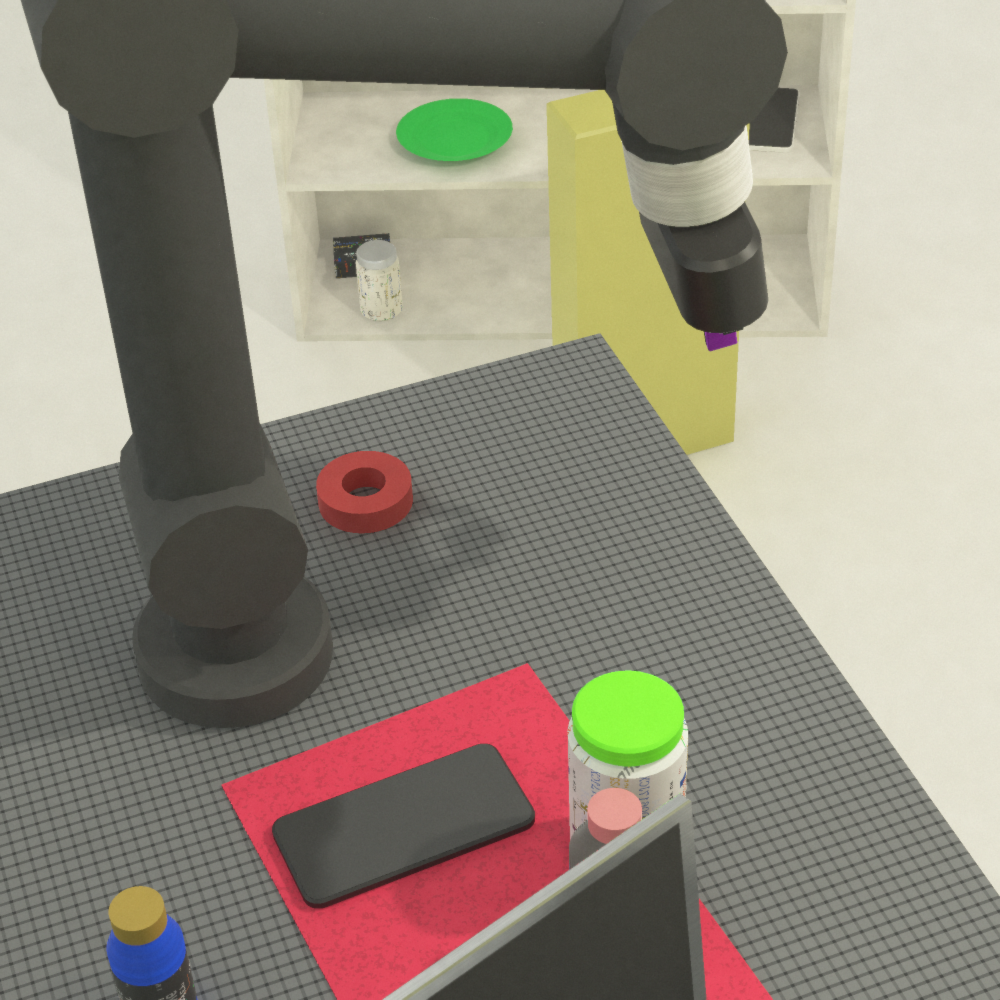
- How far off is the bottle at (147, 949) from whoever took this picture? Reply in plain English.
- Estimated at 1.14 meters.
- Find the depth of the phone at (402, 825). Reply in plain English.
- The depth is 1.29 meters.
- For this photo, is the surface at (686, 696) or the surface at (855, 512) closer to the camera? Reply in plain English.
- That would be the surface at (686, 696).
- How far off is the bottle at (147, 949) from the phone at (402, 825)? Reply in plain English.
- It comes to 0.21 meters.
